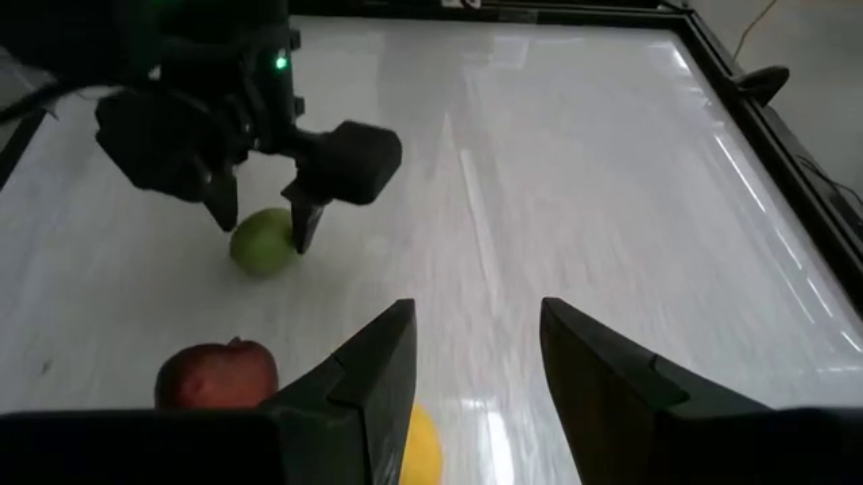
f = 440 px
Does the green lime fit in 0.019 metres of space side to side?
No
What depth does the camera see the green lime at? No need to be exact.
The green lime is at a depth of 0.32 metres.
